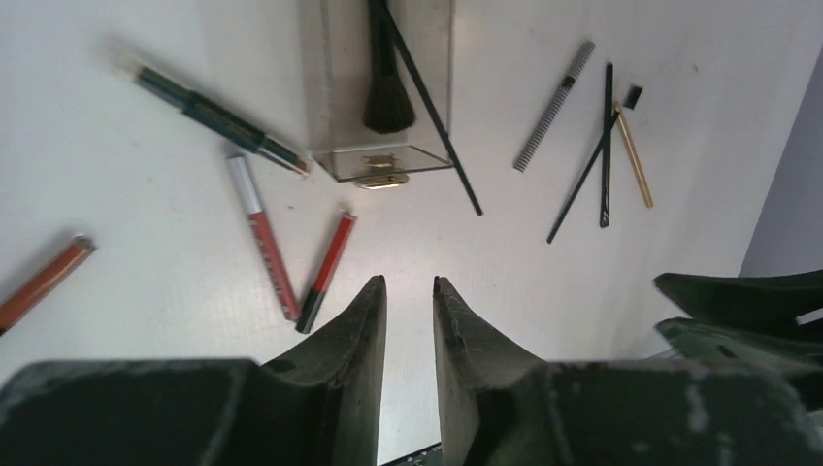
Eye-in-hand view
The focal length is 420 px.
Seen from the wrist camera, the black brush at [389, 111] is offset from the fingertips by 1.5 cm to the left.
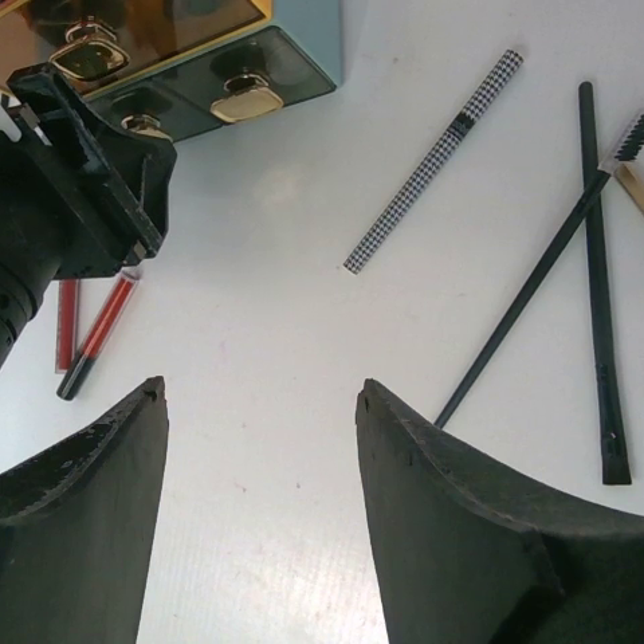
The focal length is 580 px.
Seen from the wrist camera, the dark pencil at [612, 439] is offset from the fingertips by 14.2 cm to the right.
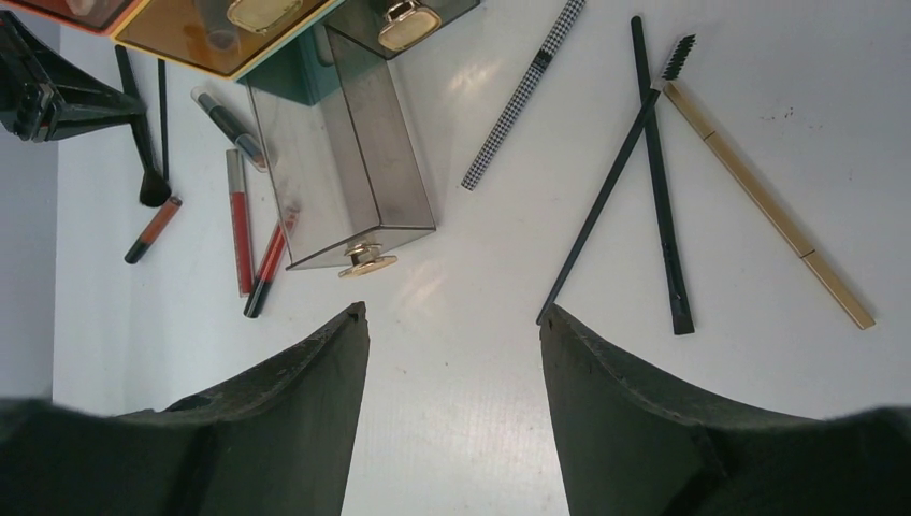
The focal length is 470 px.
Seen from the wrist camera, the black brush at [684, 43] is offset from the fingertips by 11.6 cm to the right.
